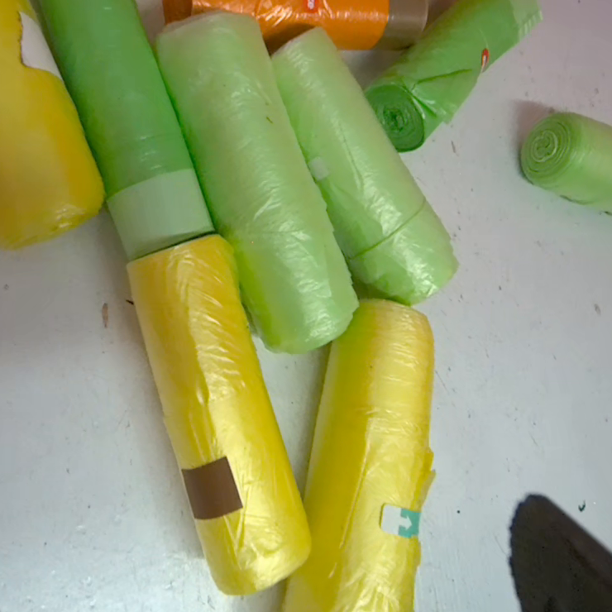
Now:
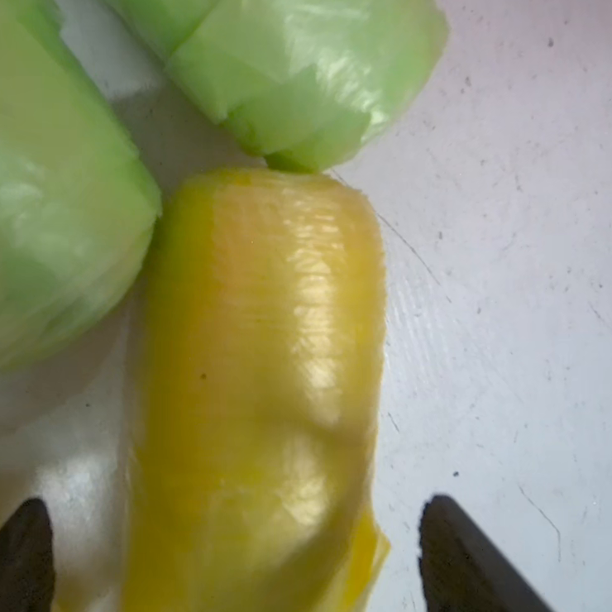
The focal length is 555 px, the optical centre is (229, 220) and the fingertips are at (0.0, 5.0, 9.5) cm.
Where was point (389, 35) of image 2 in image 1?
[439, 260]
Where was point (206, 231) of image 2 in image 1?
[372, 315]
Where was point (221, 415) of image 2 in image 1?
[374, 386]
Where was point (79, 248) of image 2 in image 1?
[339, 307]
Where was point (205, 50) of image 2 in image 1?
[377, 253]
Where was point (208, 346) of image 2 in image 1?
[372, 355]
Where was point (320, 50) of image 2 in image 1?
[415, 259]
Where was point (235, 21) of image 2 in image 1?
[389, 246]
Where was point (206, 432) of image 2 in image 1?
[368, 394]
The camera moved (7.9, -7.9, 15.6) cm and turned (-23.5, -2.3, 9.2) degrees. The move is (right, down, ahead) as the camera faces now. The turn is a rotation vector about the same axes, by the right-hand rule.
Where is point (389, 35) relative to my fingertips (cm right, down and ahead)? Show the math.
In image 1: (439, 260)
Lens distortion: small
With the camera's turn undone = (439, 260) rotated by (23.5, 2.3, -9.2) degrees = (466, -16)
Shift in x = 466 − 389 = 77 px
Pixels from centre = 466 − 229 = 237 px
Depth = (focal length × move right − pixels from centre × move ahead) / shift = (555 × 7.9 − 237 × 15.6) / 77 = (4384.5 − 3697.2) / 77 = 687.3 / 77 = 8.9 cm
Right of the camera ≈ 2.5 cm
Down from the camera ≈ -2.7 cm
From the fingertips = (right, down, depth) − fingertips = (2.5, -2.7, 8.9) − (0.0, 5.0, 9.5) = (2.5, -7.7, -0.6) cm
Between the fingers? no
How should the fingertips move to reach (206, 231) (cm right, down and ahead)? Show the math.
In image 1: (372, 315)
Lens distortion: small
With the camera's turn undone = (372, 315) rotated by (23.5, 2.3, -9.2) degrees = (395, 57)
Shift in x = 395 − 206 = 189 px
Pixels from centre = 395 − 229 = 166 px
Depth = (focal length × move right − pixels from centre × move ahead) / shift = (555 × 7.9 − 166 × 15.6) / 189 = (4384.5 − 2589.6) / 189 = 1794.9 / 189 = 9.5 cm
Right of the camera = (x − centre x) × depth / focal length = (206 − 229) × 9.5 / 555 = -0.4 cm
Down from the camera = (y − centre y) × depth / focal length = (231 − 220) × 9.5 / 555 = 0.2 cm
From the fingertips = (right, down, depth) − fingertips = (-0.4, 0.2, 9.5) − (0.0, 5.0, 9.5) = (-0.4, -4.8, 0.0) cm
Between the fingers? no
